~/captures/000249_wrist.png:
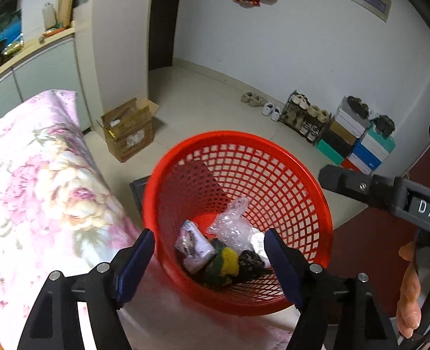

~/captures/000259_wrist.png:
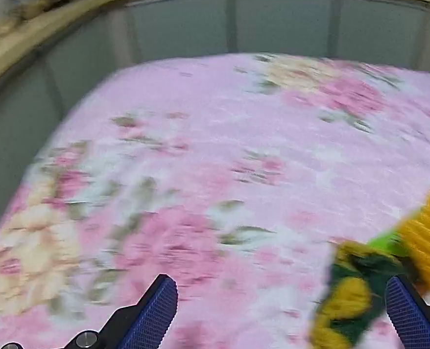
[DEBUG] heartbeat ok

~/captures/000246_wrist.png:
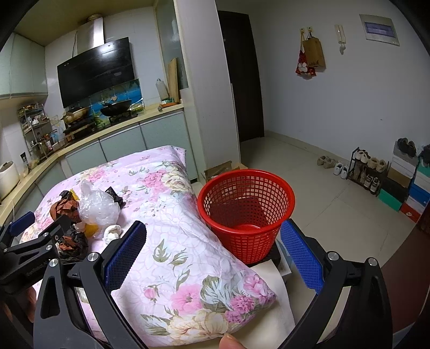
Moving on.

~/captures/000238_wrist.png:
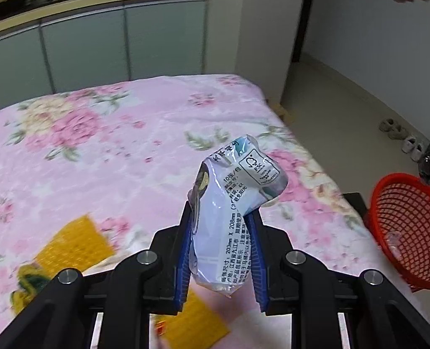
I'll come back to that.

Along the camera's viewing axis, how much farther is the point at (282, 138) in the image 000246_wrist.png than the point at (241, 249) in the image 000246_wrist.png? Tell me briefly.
188.9 cm farther.
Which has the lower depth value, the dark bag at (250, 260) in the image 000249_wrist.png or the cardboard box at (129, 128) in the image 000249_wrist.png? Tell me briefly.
That's the dark bag.
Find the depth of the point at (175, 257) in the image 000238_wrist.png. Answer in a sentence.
The point at (175, 257) in the image 000238_wrist.png sits about 8.0 cm away.
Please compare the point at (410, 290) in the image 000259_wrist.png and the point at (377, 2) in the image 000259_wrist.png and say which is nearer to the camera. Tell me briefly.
Looks like the point at (410, 290) in the image 000259_wrist.png.
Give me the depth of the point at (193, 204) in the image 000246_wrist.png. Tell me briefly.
34.6 cm.
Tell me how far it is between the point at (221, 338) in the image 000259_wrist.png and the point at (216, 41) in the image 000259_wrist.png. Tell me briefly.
~101.2 cm
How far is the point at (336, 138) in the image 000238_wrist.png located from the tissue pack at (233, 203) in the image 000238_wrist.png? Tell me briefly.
157.3 cm
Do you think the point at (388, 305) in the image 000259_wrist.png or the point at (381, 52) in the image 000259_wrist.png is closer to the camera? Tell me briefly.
Pretty sure it's the point at (388, 305) in the image 000259_wrist.png.
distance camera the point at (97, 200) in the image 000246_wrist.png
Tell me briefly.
Depth: 25.4 cm.
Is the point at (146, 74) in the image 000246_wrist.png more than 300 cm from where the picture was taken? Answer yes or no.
No
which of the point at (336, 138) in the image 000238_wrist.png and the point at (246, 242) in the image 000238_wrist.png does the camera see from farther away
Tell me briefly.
That would be the point at (336, 138) in the image 000238_wrist.png.
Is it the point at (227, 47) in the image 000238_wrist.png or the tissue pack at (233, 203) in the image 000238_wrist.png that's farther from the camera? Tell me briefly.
The point at (227, 47) in the image 000238_wrist.png is more distant.
